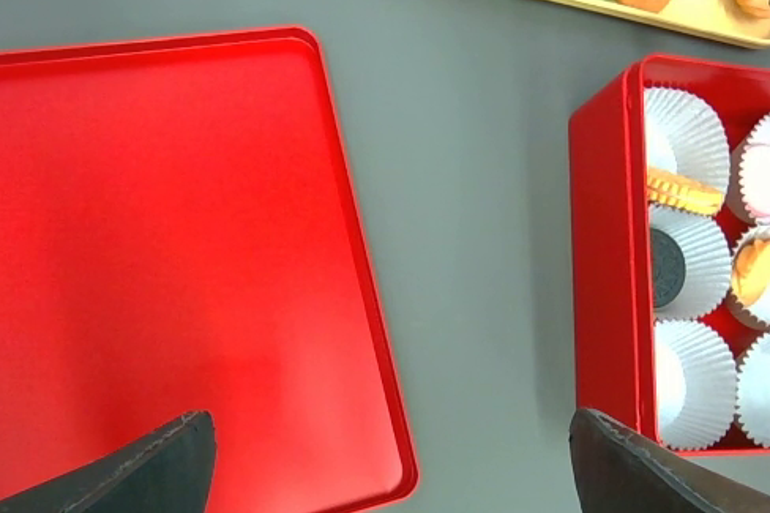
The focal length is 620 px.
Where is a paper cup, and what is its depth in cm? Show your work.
Location: (696, 370)
Edges: (695, 322), (695, 449)
Size in the image = 449 − 322 = 127 px
Actual size ≈ 6.8 cm
Distance = focal length × actual size / size in the image = 620 × 6.8 / 127 = 33.2 cm
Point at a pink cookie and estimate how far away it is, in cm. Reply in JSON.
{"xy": [766, 172], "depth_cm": 37.2}
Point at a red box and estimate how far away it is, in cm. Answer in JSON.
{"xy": [616, 378], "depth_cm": 31.1}
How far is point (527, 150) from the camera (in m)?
0.35
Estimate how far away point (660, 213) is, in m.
0.34
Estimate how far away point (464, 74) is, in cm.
34.5
